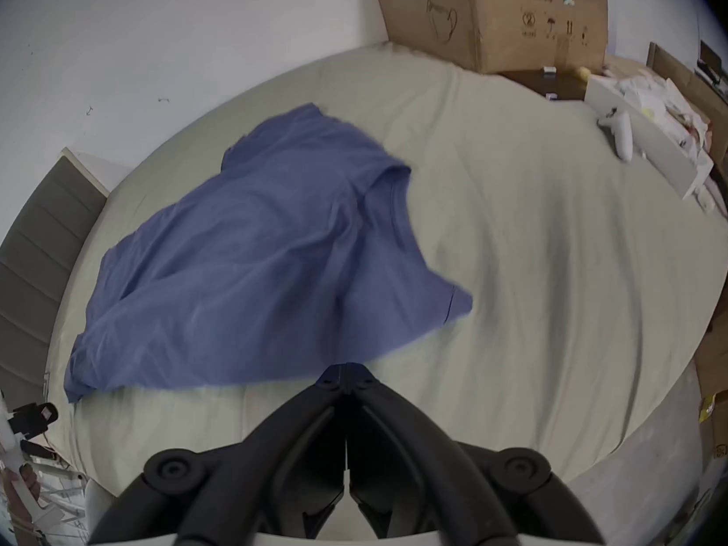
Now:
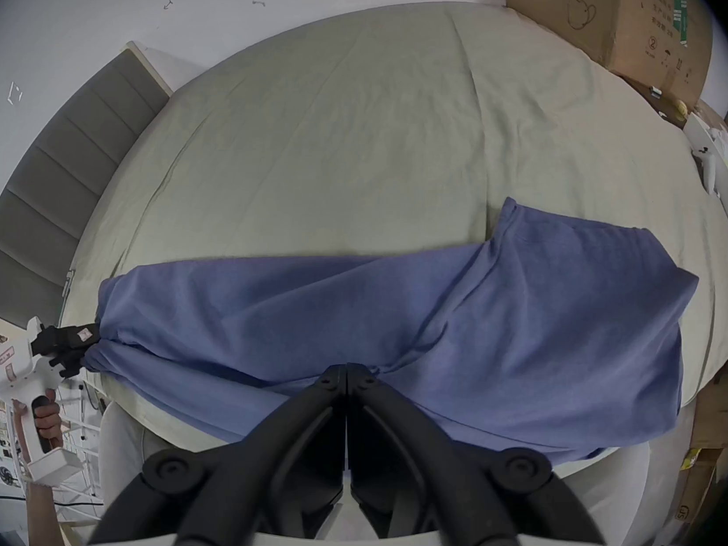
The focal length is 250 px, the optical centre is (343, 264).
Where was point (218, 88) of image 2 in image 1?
[133, 199]
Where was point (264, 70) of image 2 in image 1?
[162, 181]
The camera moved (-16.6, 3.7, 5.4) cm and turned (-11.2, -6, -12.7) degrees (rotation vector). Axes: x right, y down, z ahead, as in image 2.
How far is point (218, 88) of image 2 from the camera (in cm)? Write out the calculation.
In image 1: (133, 199)
Lens distortion: too large to triangulate
Depth ≈ 50.3 cm
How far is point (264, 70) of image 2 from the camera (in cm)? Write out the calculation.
In image 1: (162, 181)
Lens distortion: too large to triangulate
Depth ≈ 44.5 cm
